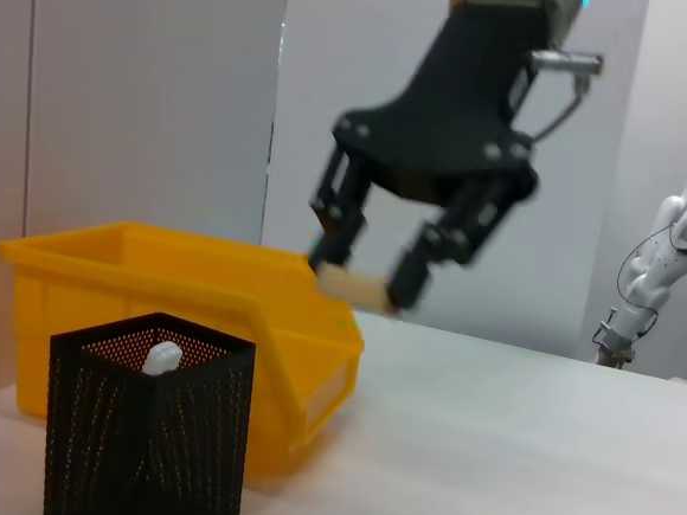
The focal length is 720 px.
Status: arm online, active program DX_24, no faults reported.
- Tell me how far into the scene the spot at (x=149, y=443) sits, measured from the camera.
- 316 mm
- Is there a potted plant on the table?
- No, there isn't one.
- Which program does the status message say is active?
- The active program is DX_24.
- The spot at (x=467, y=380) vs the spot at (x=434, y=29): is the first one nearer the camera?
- yes
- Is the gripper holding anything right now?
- Yes, it has a small, pale tan object between its fingers.
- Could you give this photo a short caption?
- Robot gripper above a white worktable
